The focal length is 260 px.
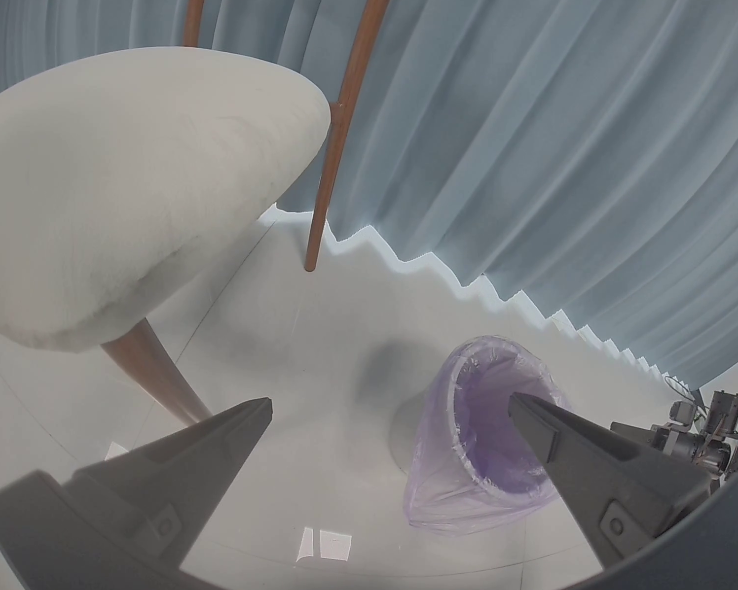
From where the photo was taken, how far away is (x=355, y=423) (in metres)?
0.459

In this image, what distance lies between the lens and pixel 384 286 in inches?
26.42

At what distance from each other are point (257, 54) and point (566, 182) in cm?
79.6

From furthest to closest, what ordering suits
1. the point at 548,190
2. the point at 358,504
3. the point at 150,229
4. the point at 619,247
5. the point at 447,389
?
1. the point at 619,247
2. the point at 548,190
3. the point at 358,504
4. the point at 447,389
5. the point at 150,229

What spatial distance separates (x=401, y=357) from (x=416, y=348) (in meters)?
0.046

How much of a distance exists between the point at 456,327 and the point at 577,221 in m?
0.425

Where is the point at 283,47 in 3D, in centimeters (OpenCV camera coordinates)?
(-17.6, -47.7, 35.4)

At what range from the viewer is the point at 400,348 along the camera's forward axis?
582 millimetres

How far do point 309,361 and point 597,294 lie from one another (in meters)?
0.973

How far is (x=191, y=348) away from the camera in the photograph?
0.429m

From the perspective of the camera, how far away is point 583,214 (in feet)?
1.600

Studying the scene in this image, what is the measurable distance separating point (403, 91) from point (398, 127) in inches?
3.34

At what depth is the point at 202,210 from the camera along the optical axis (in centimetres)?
8.6

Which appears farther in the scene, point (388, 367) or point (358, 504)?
point (388, 367)

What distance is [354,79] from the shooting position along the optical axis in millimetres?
280

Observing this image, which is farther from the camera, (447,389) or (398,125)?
(398,125)

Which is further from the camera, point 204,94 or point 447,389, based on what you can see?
point 447,389

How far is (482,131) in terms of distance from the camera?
417mm

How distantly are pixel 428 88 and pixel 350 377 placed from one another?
2.040 feet

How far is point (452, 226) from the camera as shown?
0.692 meters

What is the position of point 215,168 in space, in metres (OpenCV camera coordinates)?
(-0.066, -0.052, 0.092)

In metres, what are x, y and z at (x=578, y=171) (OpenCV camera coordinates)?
(0.510, -0.294, 0.462)

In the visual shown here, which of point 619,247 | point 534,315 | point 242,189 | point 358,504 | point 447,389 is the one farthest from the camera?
point 534,315
